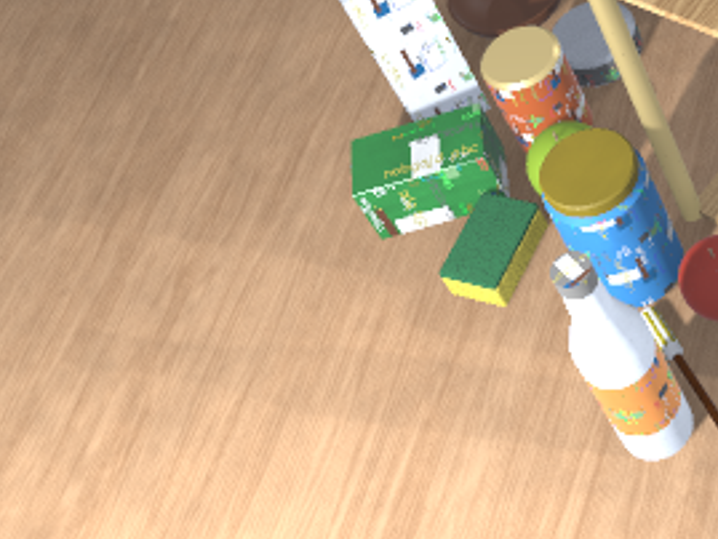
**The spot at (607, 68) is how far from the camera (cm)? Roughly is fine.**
148

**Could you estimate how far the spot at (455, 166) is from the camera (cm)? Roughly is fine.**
143

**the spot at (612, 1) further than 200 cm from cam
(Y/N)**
N

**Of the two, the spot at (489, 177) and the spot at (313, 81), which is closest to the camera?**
spot at (489, 177)

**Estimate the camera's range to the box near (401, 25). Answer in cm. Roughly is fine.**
144

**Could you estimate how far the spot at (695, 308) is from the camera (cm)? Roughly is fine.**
129

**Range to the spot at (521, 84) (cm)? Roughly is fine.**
140

